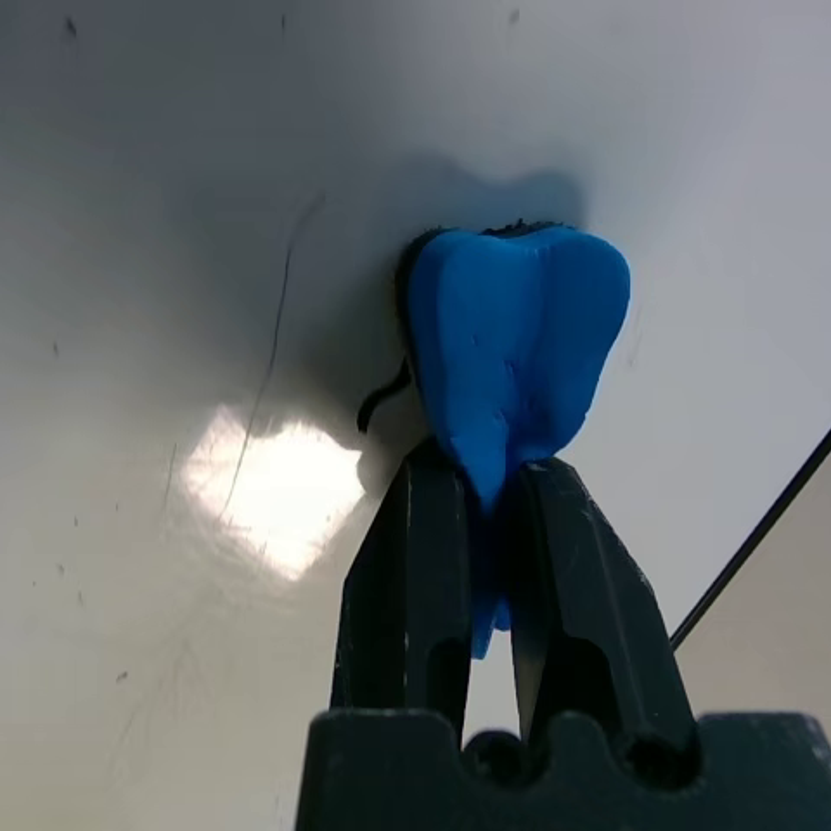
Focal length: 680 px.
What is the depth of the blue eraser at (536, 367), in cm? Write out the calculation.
Physical span ≈ 3.0 cm
Opposite edges: (416, 377), (603, 363)
Apparent span = √((603 − 416)² + (377 − 363)²) = 188 px
Distance = focal length × physical span ÷ apparent span = 680 × 3.0 ÷ 188 = 10.9 cm
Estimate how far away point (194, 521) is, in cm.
13.2
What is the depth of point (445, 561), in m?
0.093
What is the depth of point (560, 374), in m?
0.108
